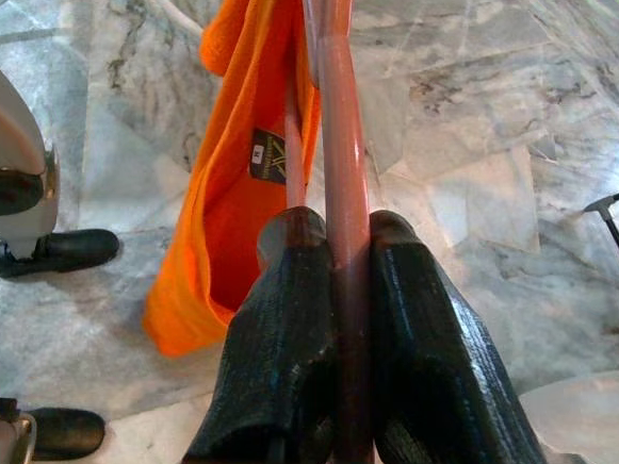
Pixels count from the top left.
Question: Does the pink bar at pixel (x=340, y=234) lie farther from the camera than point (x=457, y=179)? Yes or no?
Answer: no

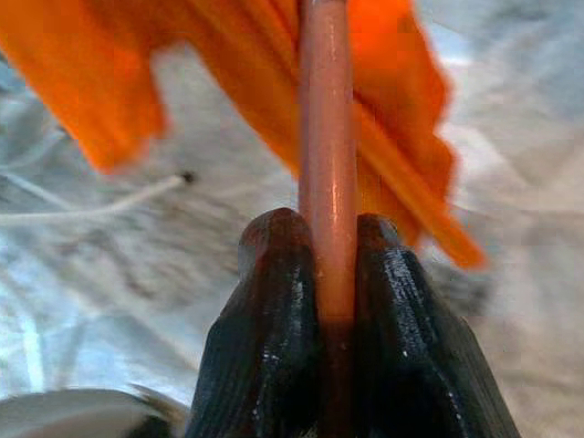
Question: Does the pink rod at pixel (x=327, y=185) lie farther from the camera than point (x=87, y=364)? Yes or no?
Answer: no

